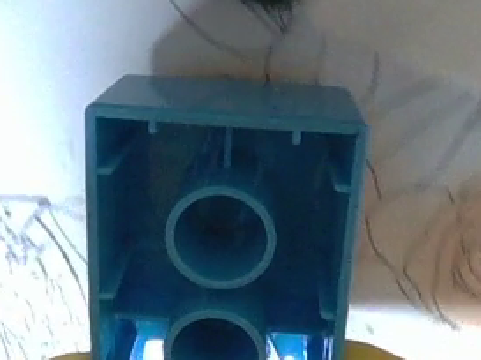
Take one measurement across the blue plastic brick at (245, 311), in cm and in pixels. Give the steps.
Physical size ≈ 3.0 cm
Edges: (90, 311), (346, 311)
Size in pixels = 346 - 90 = 256 px
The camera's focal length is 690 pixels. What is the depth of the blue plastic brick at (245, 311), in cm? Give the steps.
Depth = focal length · physical size / size in pixels = 690 · 3.0 / 256 = 8.1 cm
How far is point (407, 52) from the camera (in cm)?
9.5
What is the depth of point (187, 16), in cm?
9.7
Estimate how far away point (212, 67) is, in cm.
9.9
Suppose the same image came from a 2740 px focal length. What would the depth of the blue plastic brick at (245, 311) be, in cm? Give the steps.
Depth = focal length · physical size / size in pixels = 2740 · 3.0 / 256 = 32.1 cm
